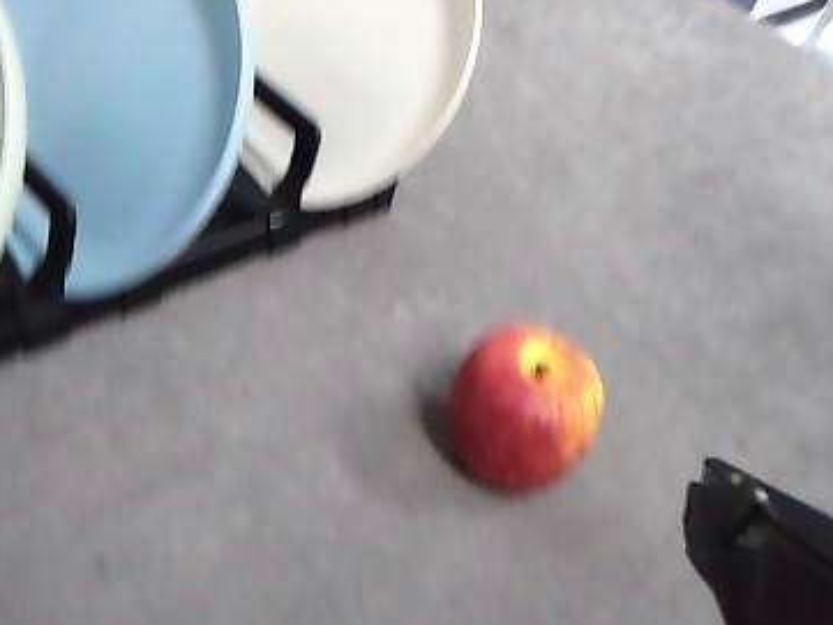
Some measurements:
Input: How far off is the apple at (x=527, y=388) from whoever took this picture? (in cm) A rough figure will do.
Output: Roughly 48 centimetres
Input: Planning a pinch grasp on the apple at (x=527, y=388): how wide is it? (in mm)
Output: Roughly 69 millimetres
